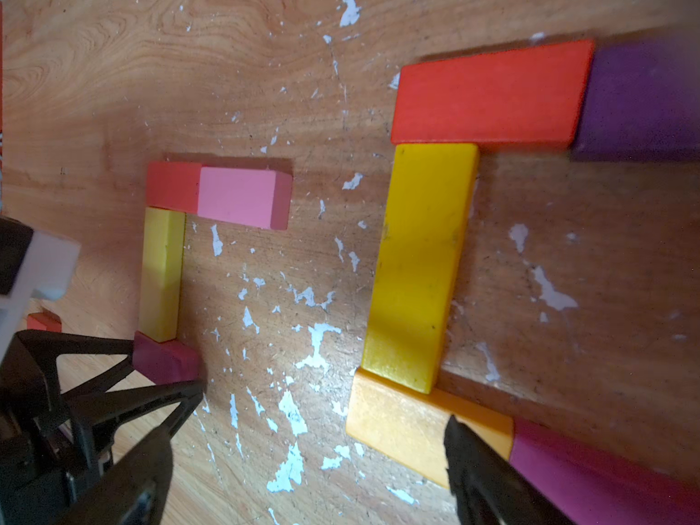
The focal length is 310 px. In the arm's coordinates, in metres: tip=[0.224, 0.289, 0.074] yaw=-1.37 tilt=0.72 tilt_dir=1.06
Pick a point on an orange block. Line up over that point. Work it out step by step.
Orange block: at (396, 426)
Going straight down, the gripper lands at: (369, 391)
Error right in the image ≈ 0.012 m
Error up in the image ≈ -0.012 m
Image right, in the arm's axes = (cos(yaw), sin(yaw)) = (cos(-1.37), sin(-1.37)) = (0.199, -0.980)
Image up, in the arm's axes = (-sin(yaw), cos(yaw)) = (0.980, 0.199)
Move = error right × image right + error up × image up = 0.012 × (0.199, -0.980) + (-0.012) × (0.980, 0.199) = (-0.009, -0.014) m
New position = tip + move = (0.224, 0.289) + (-0.009, -0.014) = (0.215, 0.275) m
Length of the move = √((-0.009)² + (-0.014)²) = 0.017 m
Lined up to begin with (within 0.02 m)? 0.017 < 0.02, so yes
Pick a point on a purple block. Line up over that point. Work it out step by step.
Purple block: at (647, 99)
Going straight down, the gripper lands at: (369, 391)
Error right in the image ≈ 0.082 m
Error up in the image ≈ 0.094 m
Image right, in the arm's axes = (cos(yaw), sin(yaw)) = (cos(-1.37), sin(-1.37)) = (0.199, -0.980)
Image up, in the arm's axes = (-sin(yaw), cos(yaw)) = (0.980, 0.199)
Move = error right × image right + error up × image up = 0.082 × (0.199, -0.980) + 0.094 × (0.980, 0.199) = (0.108, -0.062) m
New position = tip + move = (0.224, 0.289) + (0.108, -0.062) = (0.332, 0.227) m
Length of the move = √(0.108² + (-0.062)²) = 0.125 m
Lined up to begin with (within 0.02 m)? 0.125 ≥ 0.02, so no
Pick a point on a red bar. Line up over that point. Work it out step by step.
Red bar: at (487, 94)
Going straight down, the gripper lands at: (369, 391)
Error right in the image ≈ 0.043 m
Error up in the image ≈ 0.107 m
Image right, in the arm's axes = (cos(yaw), sin(yaw)) = (cos(-1.37), sin(-1.37)) = (0.199, -0.980)
Image up, in the arm's axes = (-sin(yaw), cos(yaw)) = (0.980, 0.199)
Move = error right × image right + error up × image up = 0.043 × (0.199, -0.980) + 0.107 × (0.980, 0.199) = (0.113, -0.021) m
New position = tip + move = (0.224, 0.289) + (0.113, -0.021) = (0.337, 0.268) m
Length of the move = √(0.113² + (-0.021)²) = 0.115 m
Lined up to begin with (within 0.02 m)? 0.115 ≥ 0.02, so no
